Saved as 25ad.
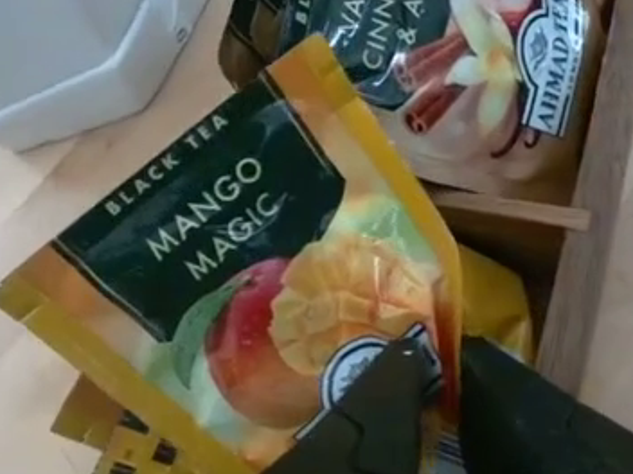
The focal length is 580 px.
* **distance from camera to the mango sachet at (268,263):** 4.1 in.
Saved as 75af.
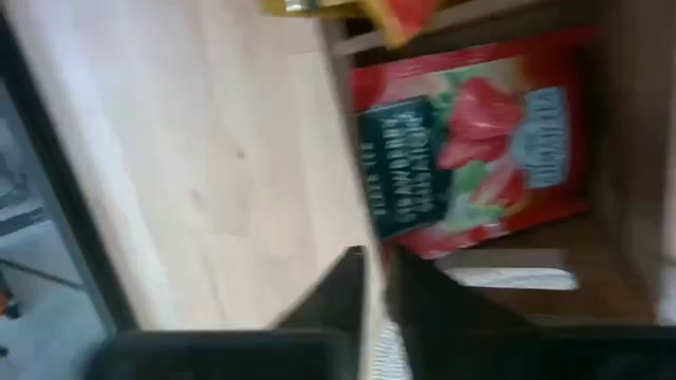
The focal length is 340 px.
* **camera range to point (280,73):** 6.3 in.
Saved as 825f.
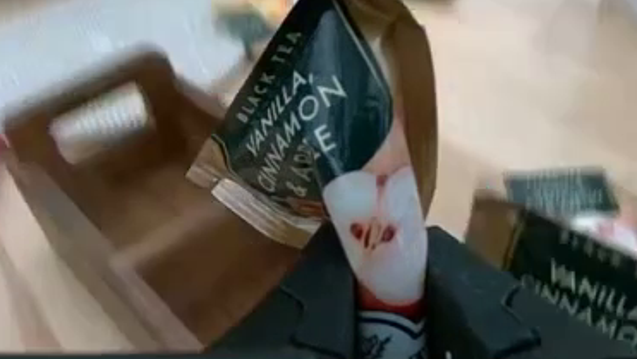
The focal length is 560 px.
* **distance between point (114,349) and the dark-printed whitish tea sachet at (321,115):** 6.3 in.
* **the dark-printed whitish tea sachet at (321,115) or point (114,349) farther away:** Point (114,349).
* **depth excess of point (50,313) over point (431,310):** 5.3 in.
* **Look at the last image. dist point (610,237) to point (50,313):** 8.5 in.
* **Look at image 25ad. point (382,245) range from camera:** 4.1 in.
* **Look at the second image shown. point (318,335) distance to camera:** 1.4 in.
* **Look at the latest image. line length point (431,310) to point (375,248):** 0.5 in.
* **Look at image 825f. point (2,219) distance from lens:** 10.2 in.
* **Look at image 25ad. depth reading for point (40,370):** 8.1 in.
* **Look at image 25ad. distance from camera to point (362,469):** 2.3 in.
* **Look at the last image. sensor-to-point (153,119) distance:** 9.8 in.
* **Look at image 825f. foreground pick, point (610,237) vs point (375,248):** Point (375,248).
